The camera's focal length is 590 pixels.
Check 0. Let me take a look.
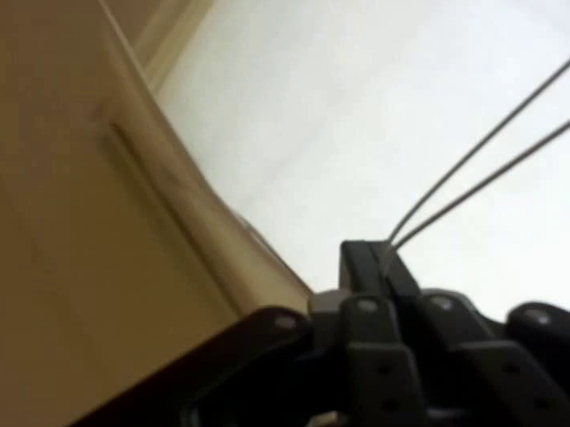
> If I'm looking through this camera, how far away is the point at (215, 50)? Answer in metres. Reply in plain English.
0.412 m, roughly.
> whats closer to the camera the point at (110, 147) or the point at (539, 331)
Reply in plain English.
The point at (539, 331) is the nearer one.
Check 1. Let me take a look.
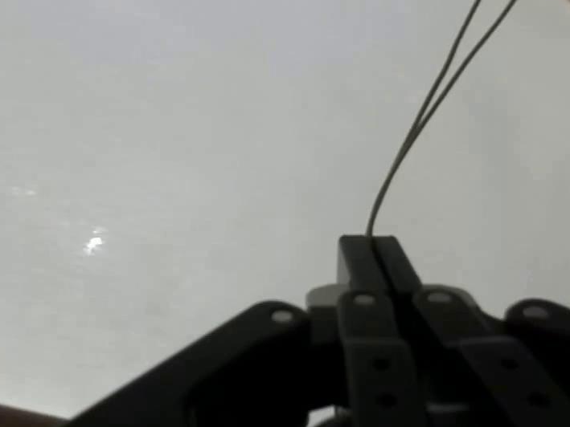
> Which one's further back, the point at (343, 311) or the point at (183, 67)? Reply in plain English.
The point at (183, 67) is the farther one.
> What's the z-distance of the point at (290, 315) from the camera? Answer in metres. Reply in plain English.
Approximately 0.121 m.
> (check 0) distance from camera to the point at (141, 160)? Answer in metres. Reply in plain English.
Looks like 0.477 m.
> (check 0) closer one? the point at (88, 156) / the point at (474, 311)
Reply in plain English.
The point at (474, 311), it seems.
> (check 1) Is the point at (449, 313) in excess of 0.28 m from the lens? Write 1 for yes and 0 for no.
0
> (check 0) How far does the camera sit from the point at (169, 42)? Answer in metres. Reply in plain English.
Maybe 0.428 m.
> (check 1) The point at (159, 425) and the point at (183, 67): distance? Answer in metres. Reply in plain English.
I get 0.166 m.
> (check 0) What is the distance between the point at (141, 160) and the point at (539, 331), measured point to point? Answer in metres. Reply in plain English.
Just about 0.402 m.
